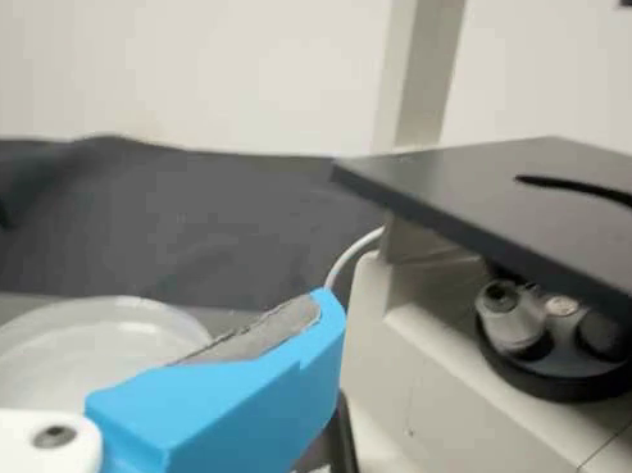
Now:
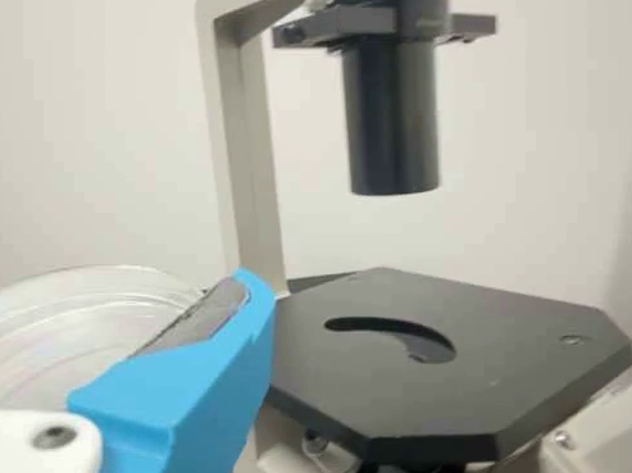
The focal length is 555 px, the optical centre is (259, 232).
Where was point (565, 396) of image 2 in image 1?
out of view
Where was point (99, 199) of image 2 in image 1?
[191, 42]
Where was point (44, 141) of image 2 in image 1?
out of view
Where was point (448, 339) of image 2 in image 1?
out of view
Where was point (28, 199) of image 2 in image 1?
[118, 30]
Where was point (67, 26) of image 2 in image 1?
out of view
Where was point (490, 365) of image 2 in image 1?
out of view
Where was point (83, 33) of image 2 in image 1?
out of view
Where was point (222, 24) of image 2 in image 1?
out of view
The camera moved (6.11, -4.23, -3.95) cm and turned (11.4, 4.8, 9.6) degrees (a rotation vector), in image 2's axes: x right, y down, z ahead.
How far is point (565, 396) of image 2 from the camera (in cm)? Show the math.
In image 1: out of view, so can't triangulate
Depth ≈ 22.8 cm
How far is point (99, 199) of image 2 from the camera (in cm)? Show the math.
In image 1: (191, 42)
Lens distortion: small
Without the rotation = (191, 42) rotated by (-11.4, -4.8, -9.6) degrees = (126, 174)
Shift in x = 126 − 99 = 27 px
Pixels from centre = 126 − 259 = -133 px
Depth = (focal length × move right − pixels from centre × move ahead) ÷ shift = (555 × 6.11 − (-133) × (-3.95)) ÷ 27 = (3391.05 − 525.35) ÷ 27 = 2865.7 ÷ 27 = 106.1 cm
